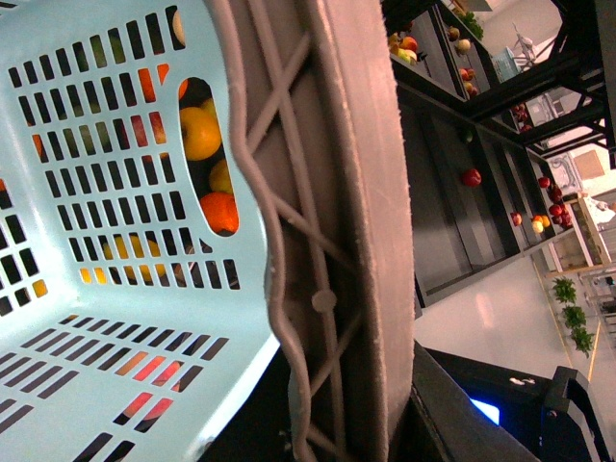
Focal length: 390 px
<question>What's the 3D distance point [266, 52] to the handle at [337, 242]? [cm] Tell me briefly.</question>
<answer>The real-world distance between point [266, 52] and the handle at [337, 242] is approximately 3.4 cm.</answer>
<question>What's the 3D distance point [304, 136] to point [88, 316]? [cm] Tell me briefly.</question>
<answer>The real-world distance between point [304, 136] and point [88, 316] is approximately 30.2 cm.</answer>
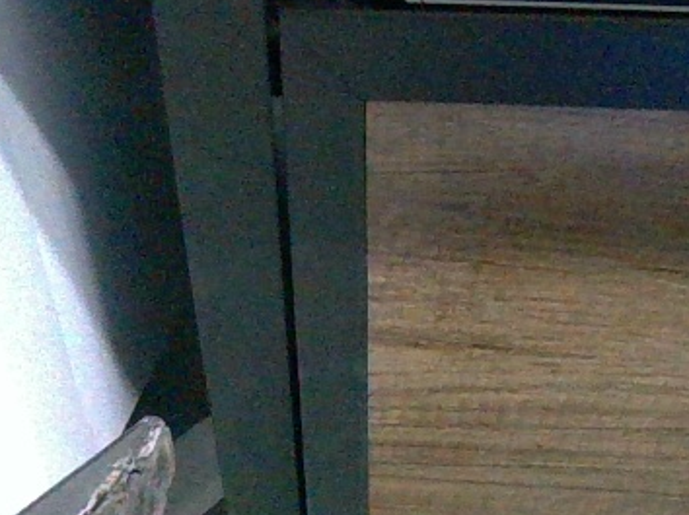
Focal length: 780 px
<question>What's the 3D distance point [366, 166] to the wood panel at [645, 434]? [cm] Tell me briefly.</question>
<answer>The real-world distance between point [366, 166] and the wood panel at [645, 434] is approximately 15.7 cm.</answer>
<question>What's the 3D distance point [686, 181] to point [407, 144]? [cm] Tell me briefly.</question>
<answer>The real-world distance between point [686, 181] and point [407, 144] is approximately 8.8 cm.</answer>
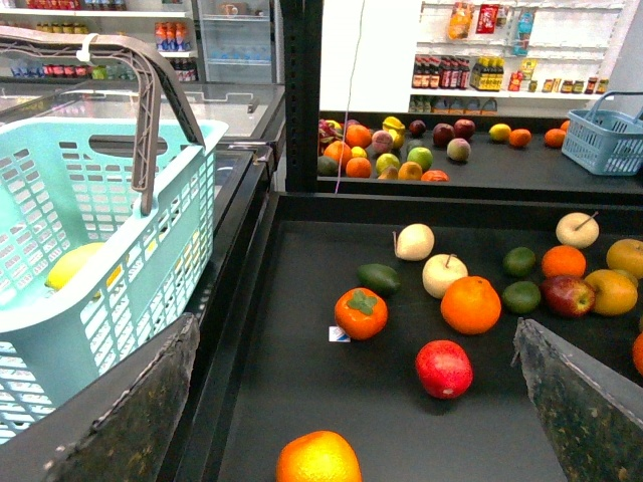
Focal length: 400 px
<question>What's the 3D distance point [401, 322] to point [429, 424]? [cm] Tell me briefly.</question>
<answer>The real-world distance between point [401, 322] and point [429, 424] is approximately 19.6 cm.</answer>
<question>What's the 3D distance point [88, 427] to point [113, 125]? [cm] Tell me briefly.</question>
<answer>The real-world distance between point [88, 427] and point [113, 125] is approximately 54.0 cm.</answer>
